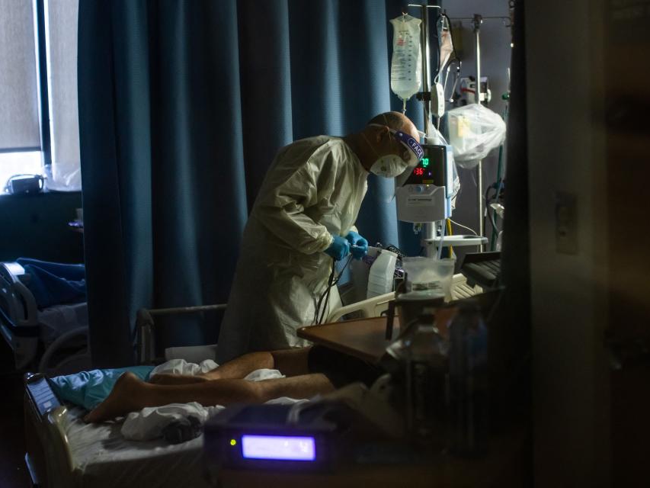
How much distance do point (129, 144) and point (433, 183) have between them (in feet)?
4.15

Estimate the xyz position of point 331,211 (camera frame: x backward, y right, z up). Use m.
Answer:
(-2.87, 0.03, 0.12)

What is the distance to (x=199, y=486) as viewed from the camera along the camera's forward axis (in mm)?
1864

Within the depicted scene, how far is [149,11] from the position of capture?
3.17m

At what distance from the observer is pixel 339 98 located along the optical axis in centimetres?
361

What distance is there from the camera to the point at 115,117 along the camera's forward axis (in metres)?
3.10

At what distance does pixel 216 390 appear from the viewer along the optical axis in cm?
208

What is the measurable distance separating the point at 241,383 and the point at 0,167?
312 cm

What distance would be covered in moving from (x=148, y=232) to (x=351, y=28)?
142 cm

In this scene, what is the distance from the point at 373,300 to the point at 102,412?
3.51 feet

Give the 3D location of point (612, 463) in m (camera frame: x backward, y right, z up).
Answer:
(-1.29, 0.49, -0.38)

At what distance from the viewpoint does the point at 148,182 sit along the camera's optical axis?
317 centimetres

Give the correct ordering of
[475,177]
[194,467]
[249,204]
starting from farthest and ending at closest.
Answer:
[475,177] → [249,204] → [194,467]

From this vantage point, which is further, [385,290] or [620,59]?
[385,290]

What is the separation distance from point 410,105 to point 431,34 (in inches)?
16.7

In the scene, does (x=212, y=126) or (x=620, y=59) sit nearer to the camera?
(x=620, y=59)

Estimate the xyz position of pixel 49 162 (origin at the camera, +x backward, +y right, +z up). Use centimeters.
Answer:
(-457, -165, 49)

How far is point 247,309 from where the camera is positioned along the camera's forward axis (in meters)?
2.88

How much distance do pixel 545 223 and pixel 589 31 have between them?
345mm

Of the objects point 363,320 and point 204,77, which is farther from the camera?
point 204,77

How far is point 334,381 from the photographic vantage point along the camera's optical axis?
7.58 feet

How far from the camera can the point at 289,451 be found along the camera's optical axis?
48.8 inches

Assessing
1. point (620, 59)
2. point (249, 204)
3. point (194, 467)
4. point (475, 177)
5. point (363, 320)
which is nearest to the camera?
point (620, 59)
